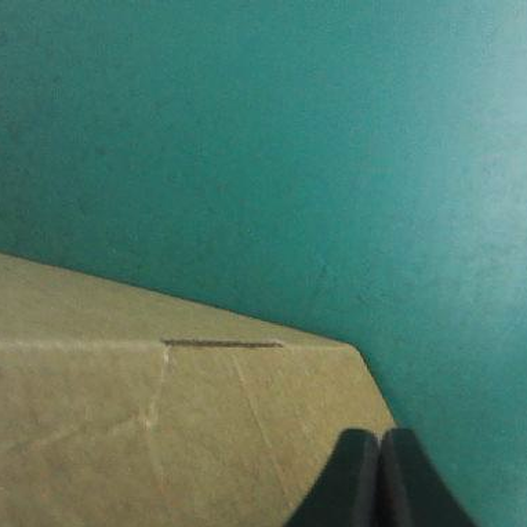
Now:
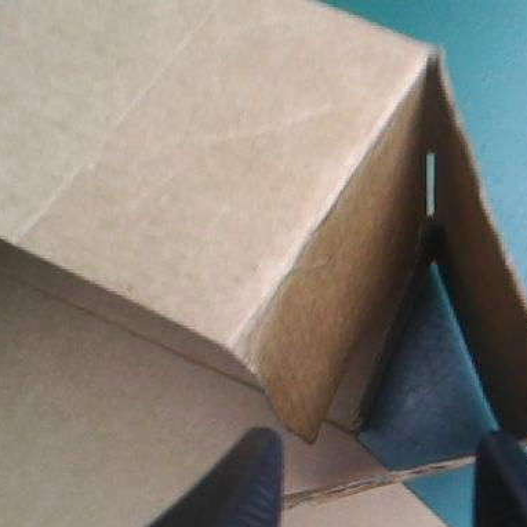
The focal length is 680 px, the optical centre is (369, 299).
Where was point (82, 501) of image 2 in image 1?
out of view
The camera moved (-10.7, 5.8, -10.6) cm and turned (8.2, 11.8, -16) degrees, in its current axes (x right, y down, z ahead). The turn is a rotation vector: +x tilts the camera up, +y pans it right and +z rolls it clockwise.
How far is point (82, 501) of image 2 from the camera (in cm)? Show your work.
Same point in image 1: out of view, so can't triangulate
Estimated depth ≈ 35.5 cm
